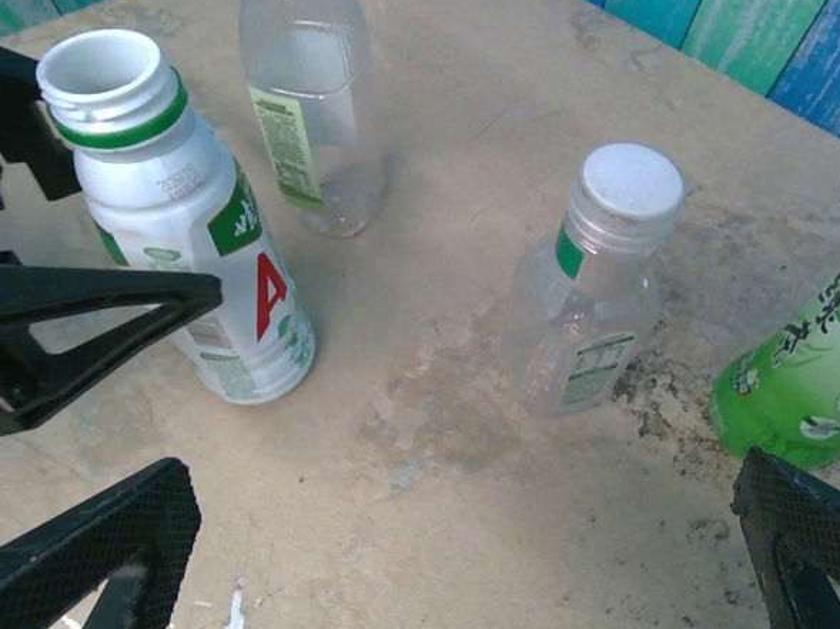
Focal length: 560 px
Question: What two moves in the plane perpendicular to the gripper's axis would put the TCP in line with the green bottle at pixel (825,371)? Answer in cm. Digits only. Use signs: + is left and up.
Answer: (-15.4, -6.5)

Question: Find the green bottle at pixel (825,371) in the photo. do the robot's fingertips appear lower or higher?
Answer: lower

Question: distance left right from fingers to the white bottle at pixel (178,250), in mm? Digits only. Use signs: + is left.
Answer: 105

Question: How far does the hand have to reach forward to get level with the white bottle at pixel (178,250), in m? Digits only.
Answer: 0.118

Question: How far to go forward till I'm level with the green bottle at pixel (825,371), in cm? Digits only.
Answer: 12.7

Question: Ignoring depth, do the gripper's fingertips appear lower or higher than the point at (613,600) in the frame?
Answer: higher

